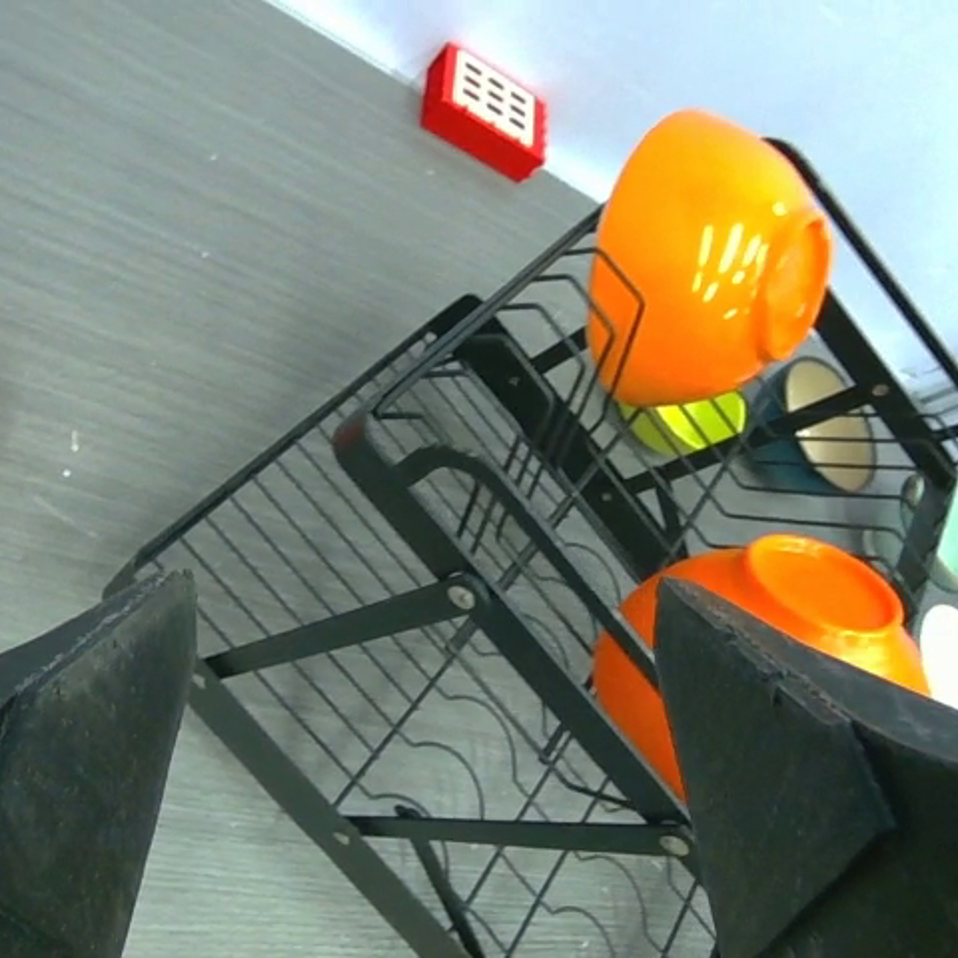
Would turning the camera to the left make the glossy orange bowl seen at (709, 274) drift toward the edge of the frame?

yes

Which way, left or right, is the wrong direction to pan the camera to centre the glossy orange bowl seen at (709, 274)?

left

